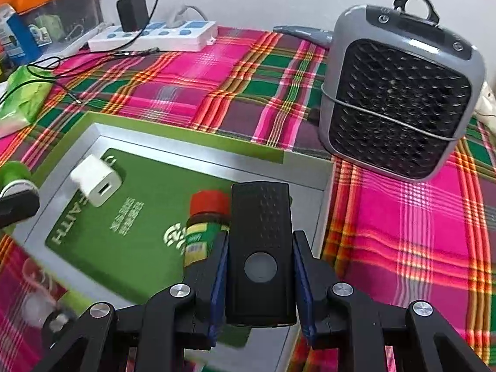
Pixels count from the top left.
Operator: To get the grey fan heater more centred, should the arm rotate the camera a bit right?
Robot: yes
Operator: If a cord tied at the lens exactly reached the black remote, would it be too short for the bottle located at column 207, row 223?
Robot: yes
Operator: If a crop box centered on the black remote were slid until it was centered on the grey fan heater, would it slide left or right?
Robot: right
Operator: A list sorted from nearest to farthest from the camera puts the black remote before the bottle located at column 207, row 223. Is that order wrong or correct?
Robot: correct
